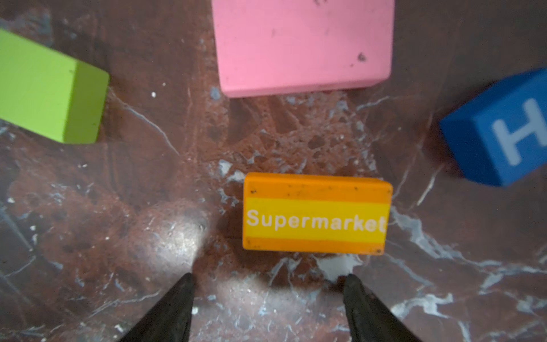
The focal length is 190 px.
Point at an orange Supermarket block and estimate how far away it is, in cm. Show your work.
Pixel: (316, 214)
Endpoints: (243, 210), (388, 217)
Size in pixels = sqrt((388 - 243)**2 + (217 - 210)**2) = 145 px
Actual size ~ 5.8 cm
Distance = focal length * actual size / size in pixels = 190 * 5.8 / 145 = 7.6 cm
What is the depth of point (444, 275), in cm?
9.5
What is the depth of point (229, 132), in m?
0.087
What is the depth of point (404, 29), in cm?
7.9
